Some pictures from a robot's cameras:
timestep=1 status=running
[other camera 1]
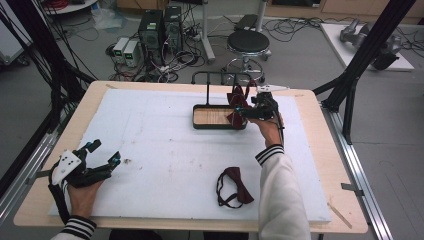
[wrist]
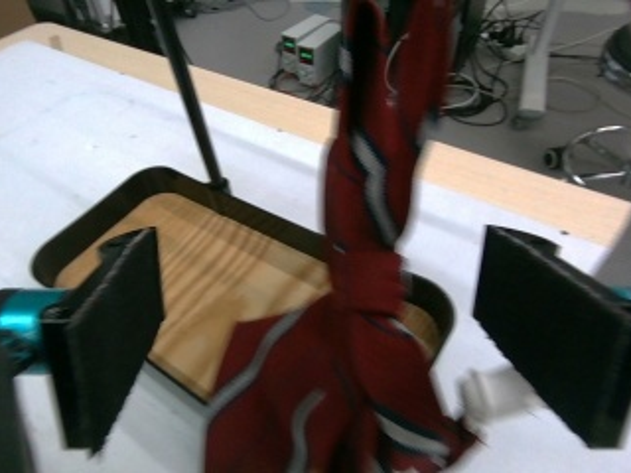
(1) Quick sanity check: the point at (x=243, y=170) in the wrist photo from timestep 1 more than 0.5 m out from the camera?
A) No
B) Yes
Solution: A
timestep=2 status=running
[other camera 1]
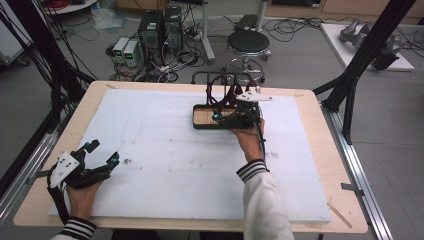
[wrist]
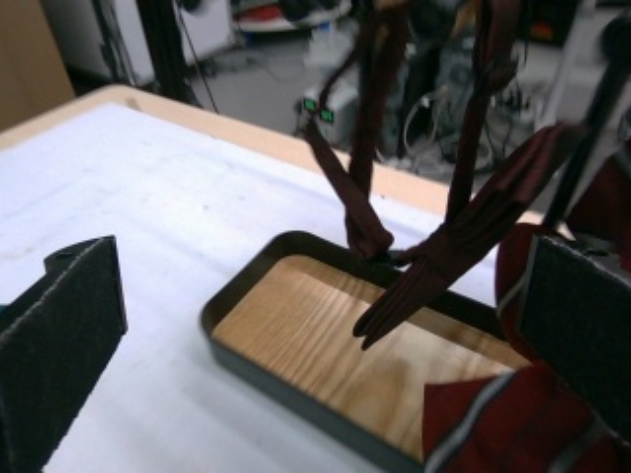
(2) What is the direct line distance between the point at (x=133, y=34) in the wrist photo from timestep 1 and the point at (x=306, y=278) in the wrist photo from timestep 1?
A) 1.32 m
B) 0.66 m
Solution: A
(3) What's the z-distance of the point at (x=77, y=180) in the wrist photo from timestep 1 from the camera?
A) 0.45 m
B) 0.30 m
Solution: B
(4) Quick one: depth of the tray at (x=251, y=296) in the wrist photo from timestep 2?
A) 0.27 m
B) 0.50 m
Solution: A
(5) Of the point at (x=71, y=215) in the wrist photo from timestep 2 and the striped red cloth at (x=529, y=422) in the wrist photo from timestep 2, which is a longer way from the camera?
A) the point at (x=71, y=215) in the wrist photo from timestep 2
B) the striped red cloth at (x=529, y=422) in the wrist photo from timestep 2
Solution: A
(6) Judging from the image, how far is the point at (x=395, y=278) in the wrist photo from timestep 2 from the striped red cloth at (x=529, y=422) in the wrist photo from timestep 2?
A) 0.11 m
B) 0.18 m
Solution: A
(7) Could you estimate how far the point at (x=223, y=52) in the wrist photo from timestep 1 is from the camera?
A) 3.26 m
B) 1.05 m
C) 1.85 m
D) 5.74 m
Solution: C
